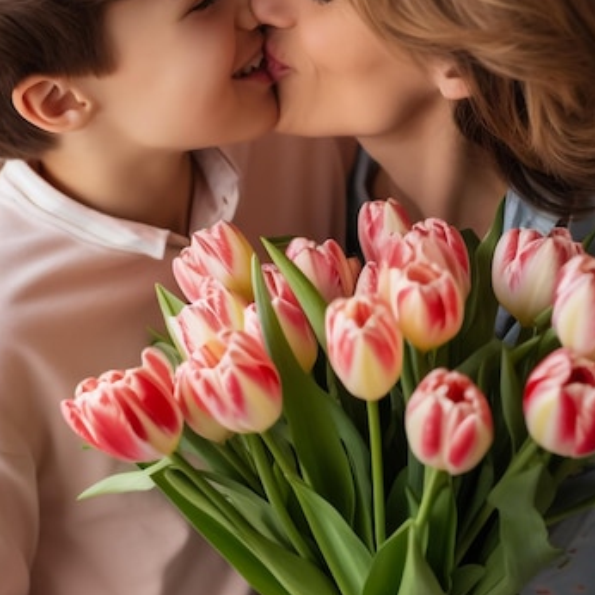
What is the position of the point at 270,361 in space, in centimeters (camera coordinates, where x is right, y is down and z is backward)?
(-2, 4, -81)

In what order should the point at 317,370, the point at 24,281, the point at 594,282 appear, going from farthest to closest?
the point at 24,281, the point at 317,370, the point at 594,282

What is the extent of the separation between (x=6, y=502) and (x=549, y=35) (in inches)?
21.0

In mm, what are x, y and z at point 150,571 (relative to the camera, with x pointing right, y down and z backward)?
(-119, 221, -1159)

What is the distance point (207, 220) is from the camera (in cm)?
127

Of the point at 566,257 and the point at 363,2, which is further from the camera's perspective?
the point at 363,2

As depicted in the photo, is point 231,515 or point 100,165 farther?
point 100,165

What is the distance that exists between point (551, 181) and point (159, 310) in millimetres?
343

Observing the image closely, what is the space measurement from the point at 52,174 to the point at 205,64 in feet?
0.60

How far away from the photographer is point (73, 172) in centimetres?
121

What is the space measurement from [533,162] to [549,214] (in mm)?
45

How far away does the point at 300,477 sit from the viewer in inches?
35.1

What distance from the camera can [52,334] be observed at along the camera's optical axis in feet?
3.61

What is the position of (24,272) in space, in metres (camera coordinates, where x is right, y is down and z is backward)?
(-0.21, -0.02, -1.11)

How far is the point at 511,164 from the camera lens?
1.21 m

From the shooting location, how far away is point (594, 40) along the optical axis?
1057 mm

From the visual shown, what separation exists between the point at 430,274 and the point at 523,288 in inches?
3.6

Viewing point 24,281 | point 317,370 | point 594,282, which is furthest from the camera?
point 24,281

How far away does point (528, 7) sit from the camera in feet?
3.34

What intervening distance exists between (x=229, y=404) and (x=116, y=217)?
0.46m

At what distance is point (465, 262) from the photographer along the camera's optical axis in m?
0.83

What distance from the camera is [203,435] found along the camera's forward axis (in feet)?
2.81

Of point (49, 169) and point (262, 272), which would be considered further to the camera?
point (49, 169)
